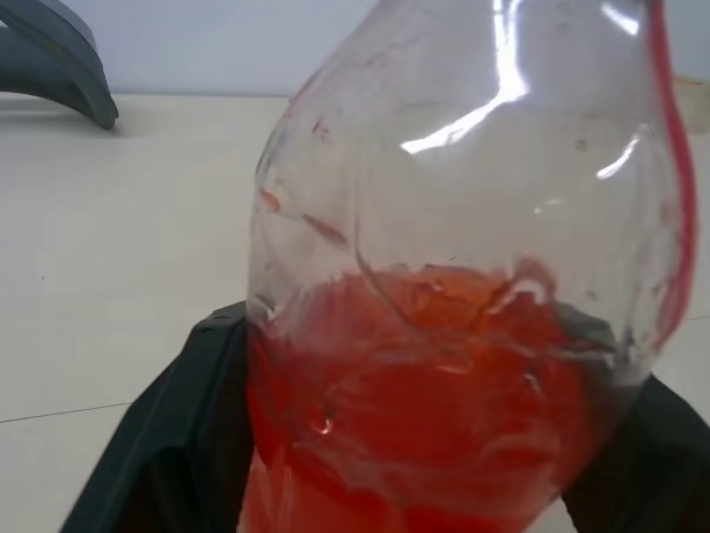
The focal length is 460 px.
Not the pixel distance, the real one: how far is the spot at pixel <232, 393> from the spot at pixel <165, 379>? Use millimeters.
Approx. 10 mm

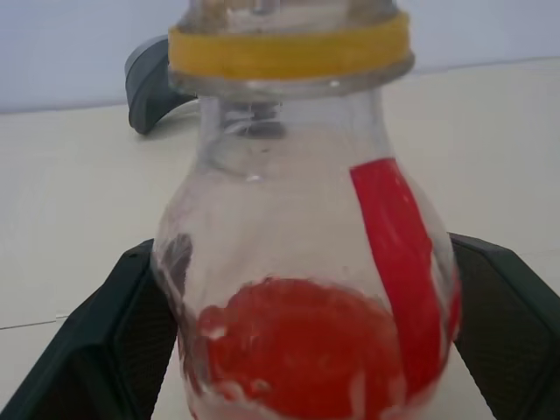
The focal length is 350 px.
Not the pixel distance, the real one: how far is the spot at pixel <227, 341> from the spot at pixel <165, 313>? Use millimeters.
Approx. 17 mm

